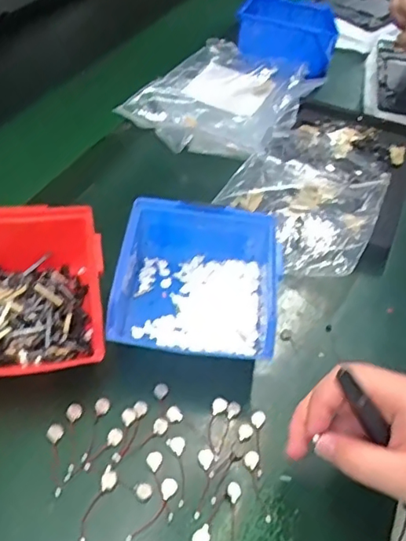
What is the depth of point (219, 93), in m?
0.669
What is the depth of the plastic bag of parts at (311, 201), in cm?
59.2
